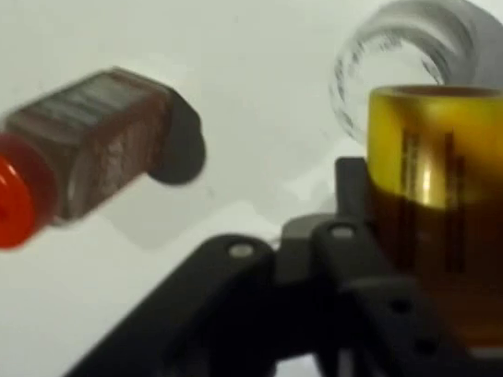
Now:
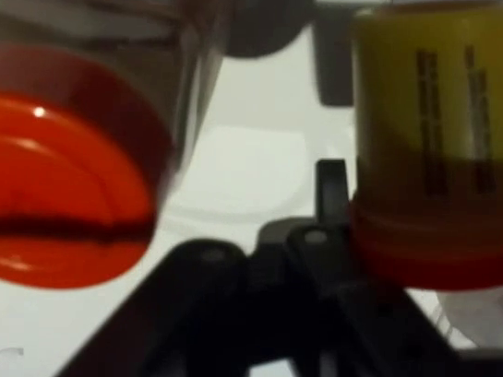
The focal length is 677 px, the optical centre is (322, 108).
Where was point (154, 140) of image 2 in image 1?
[48, 188]
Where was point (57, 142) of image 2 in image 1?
[6, 176]
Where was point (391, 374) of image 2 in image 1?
on the gripper
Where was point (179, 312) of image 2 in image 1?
on the gripper
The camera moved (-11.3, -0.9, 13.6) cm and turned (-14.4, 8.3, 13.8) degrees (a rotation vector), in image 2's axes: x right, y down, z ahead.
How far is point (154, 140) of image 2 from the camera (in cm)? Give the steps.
Same point in image 1: (48, 188)
Lens distortion: small
Without the rotation = (48, 188) rotated by (14.4, -8.3, -13.8) degrees = (-61, 98)
Shift in x = -61 − 154 = -215 px
Pixels from centre = -61 − 322 = -383 px
Depth = (focal length × move right − pixels from centre × move ahead) ÷ shift = (677 × (-11.3) − (-383) × 13.6) ÷ (-215) = (-7650.1 − (-5208.8)) ÷ (-215) = -2441.3 ÷ (-215) = 11.4 cm
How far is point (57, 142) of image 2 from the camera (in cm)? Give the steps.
Same point in image 1: (6, 176)
Lens distortion: small
Without the rotation = (6, 176) rotated by (14.4, -8.3, -13.8) degrees = (-112, 97)
Shift in x = -112 − 57 = -169 px
Pixels from centre = -112 − 322 = -434 px
Depth = (focal length × move right − pixels from centre × move ahead) ÷ shift = (677 × (-11.3) − (-434) × 13.6) ÷ (-169) = (-7650.1 − (-5902.4)) ÷ (-169) = -1747.7 ÷ (-169) = 10.3 cm
